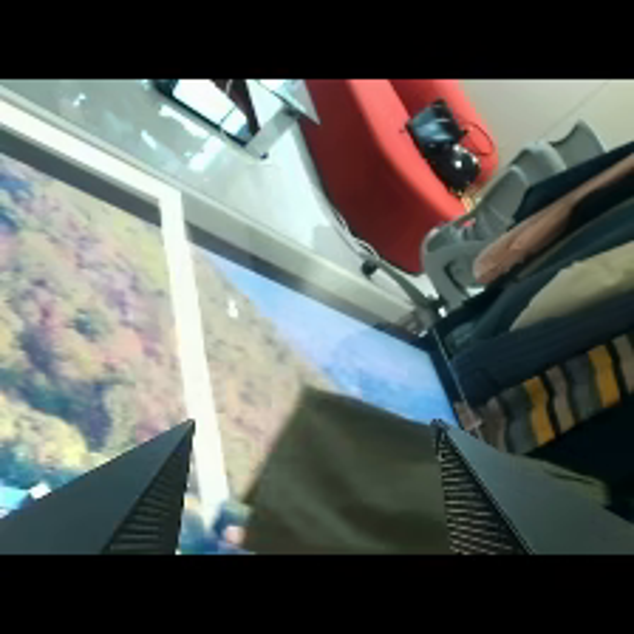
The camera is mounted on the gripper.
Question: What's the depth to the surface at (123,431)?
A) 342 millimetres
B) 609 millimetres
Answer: B) 609 millimetres

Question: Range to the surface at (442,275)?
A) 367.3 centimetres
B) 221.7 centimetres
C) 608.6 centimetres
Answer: A) 367.3 centimetres

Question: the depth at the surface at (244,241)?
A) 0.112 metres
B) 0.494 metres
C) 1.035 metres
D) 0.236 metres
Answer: C) 1.035 metres

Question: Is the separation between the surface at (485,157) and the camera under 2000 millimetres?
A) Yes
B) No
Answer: B) No

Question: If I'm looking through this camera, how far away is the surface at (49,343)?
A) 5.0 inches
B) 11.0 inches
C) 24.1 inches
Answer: C) 24.1 inches

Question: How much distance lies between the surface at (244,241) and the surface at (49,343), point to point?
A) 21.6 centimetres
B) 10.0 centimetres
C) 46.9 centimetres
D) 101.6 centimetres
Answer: C) 46.9 centimetres

